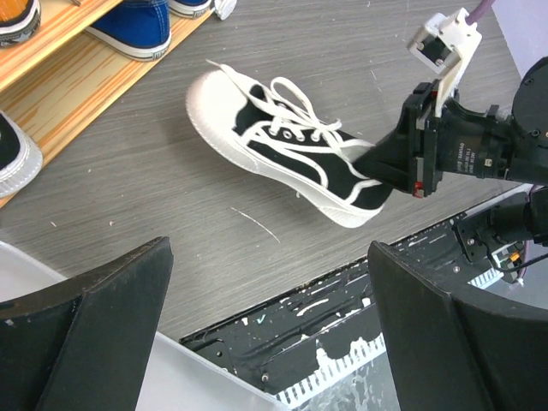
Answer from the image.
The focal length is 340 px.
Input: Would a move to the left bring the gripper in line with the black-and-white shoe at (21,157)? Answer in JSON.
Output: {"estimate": true}
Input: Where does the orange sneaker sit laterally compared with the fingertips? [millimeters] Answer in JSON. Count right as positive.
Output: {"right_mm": -171}
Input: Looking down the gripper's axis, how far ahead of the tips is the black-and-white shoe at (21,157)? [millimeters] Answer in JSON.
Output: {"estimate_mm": 153}
